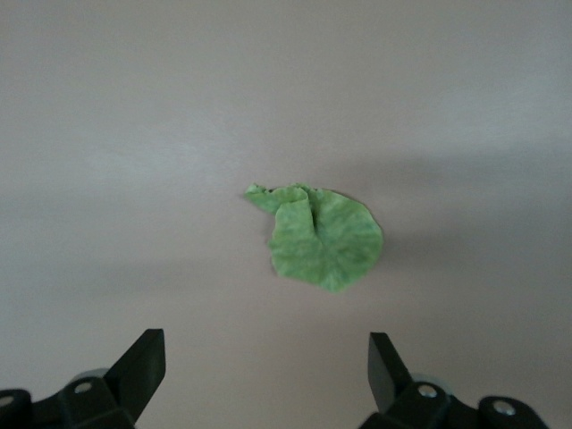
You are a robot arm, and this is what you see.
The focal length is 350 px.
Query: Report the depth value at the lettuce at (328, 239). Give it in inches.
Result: 13.8 inches
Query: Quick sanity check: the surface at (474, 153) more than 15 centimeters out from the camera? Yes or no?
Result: yes
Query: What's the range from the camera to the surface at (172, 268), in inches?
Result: 14.3 inches
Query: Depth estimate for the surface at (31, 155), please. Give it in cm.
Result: 35.0 centimeters
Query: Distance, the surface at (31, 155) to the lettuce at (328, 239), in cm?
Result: 31.5 centimeters
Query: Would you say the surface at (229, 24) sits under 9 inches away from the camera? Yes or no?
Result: no
